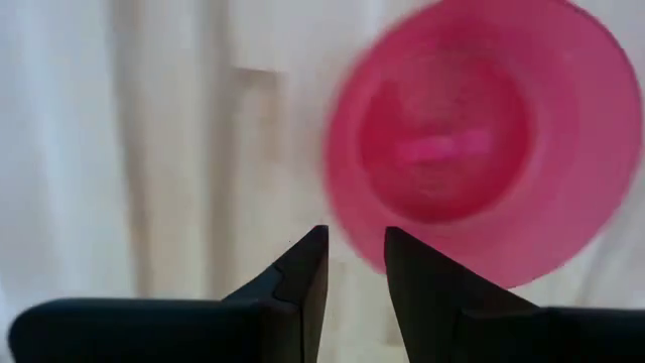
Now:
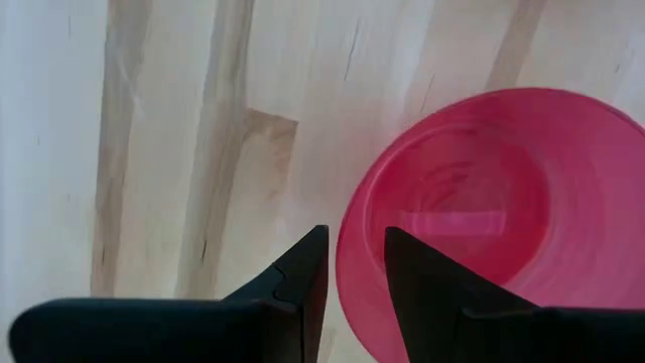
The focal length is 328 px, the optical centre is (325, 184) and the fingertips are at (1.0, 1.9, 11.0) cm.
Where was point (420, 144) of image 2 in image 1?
[393, 76]
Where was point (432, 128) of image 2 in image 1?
[398, 53]
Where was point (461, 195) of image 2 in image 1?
[443, 120]
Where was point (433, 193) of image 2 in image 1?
[416, 123]
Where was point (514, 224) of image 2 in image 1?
[499, 143]
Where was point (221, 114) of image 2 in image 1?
[216, 77]
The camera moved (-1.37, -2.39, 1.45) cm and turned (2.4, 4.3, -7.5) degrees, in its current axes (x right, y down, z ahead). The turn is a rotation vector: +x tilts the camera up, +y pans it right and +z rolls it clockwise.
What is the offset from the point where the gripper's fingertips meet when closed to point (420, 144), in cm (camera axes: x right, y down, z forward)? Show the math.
Match in image 1: (393, 76)
Lens distortion: small
With the camera's turn undone = (393, 76) rotated by (-2.4, -4.3, 7.5) degrees = (379, 100)
Parallax in y = 100 - 144 = -44 px
Pixels from centre = 100 - 184 = -84 px
Depth = (focal length · move down - pixels from centre · move ahead) / parallax = (328 · (-2.39) - (-84) · 1.45) / (-44) = (-783.92 - (-121.8)) / (-44) = -662.12 / (-44) = 15.0 cm
Right of the camera = (x - centre x) · depth / focal length = (420 - 325) · 15.0 / 328 = 4.3 cm
Down from the camera = (y - centre y) · depth / focal length = (144 - 184) · 15.0 / 328 = -1.8 cm
Offset = (right, down, depth) - fingertips = (4.3, -1.8, 15.0) - (1.0, 1.9, 11.0) = (3.3, -3.7, 4.0) cm
Would the fingertips close on that exact spot? no
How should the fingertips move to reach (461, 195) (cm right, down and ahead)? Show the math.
Match in image 1: (443, 120)
Lens distortion: small
With the camera's turn undone = (443, 120) rotated by (-2.4, -4.3, 7.5) degrees = (421, 149)
Parallax in y = 149 - 195 = -46 px
Pixels from centre = 149 - 184 = -35 px
Depth = (focal length · move down - pixels from centre · move ahead) / parallax = (328 · (-2.39) - (-35) · 1.45) / (-46) = (-783.92 - (-50.75)) / (-46) = -733.17 / (-46) = 15.9 cm
Right of the camera = (x - centre x) · depth / focal length = (461 - 325) · 15.9 / 328 = 6.6 cm
Down from the camera = (y - centre y) · depth / focal length = (195 - 184) · 15.9 / 328 = 0.5 cm
Offset = (right, down, depth) - fingertips = (6.6, 0.5, 15.9) - (1.0, 1.9, 11.0) = (5.6, -1.4, 4.9) cm
Would the fingertips close on that exact spot? no
